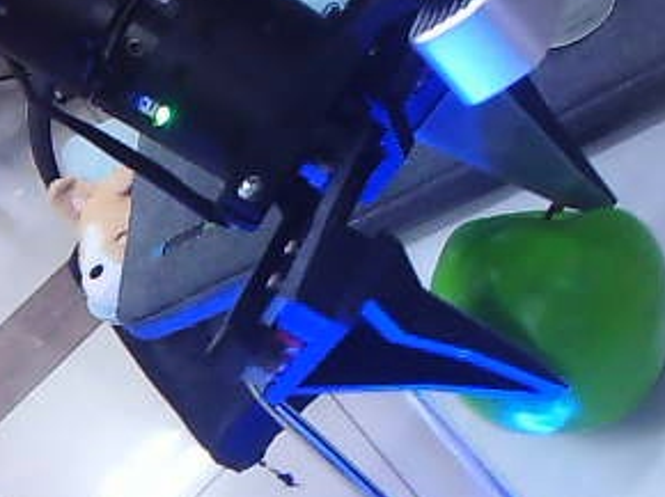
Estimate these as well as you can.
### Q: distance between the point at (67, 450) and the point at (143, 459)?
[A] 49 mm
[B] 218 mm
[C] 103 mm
B

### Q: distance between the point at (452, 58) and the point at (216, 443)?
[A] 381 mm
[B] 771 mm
B

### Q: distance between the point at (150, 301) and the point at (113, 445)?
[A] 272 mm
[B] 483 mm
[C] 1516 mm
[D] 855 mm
C

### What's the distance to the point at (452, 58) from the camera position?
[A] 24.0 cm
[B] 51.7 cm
A

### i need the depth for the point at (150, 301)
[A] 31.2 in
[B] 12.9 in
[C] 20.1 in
C

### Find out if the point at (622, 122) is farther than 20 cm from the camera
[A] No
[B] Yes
B

